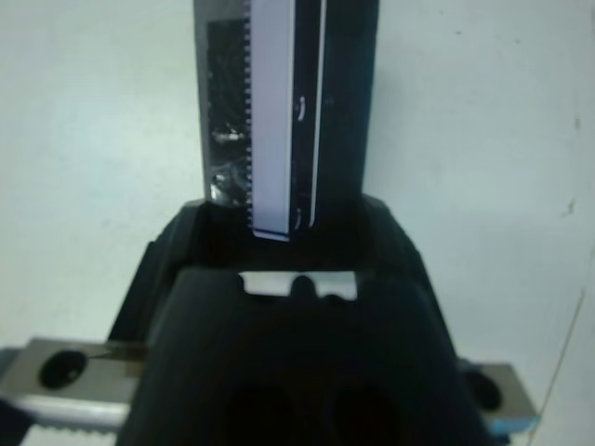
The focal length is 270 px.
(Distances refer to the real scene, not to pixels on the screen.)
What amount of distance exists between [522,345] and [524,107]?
133mm

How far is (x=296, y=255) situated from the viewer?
0.331ft

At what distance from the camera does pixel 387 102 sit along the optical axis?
0.496 feet

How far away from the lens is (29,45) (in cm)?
14.5

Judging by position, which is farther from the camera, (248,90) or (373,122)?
(373,122)

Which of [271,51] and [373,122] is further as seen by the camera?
[373,122]

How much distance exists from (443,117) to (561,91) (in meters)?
0.07

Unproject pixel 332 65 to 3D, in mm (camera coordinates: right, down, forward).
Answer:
(15, -48, 82)

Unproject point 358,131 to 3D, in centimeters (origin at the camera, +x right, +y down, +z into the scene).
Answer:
(2.4, -3.1, 9.0)

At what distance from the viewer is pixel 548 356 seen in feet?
0.49

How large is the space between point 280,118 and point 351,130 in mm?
24

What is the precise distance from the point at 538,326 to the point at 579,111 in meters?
0.13

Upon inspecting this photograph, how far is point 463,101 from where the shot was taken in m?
0.15

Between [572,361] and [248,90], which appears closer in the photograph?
[248,90]

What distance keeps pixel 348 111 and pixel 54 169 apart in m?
0.15

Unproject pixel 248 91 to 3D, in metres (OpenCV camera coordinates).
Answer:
(-0.011, -0.041, 0.084)

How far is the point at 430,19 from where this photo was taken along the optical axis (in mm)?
153

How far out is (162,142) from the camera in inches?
5.82

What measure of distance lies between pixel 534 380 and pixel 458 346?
5.2 centimetres

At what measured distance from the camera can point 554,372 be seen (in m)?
0.15

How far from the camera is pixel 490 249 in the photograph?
5.85 inches
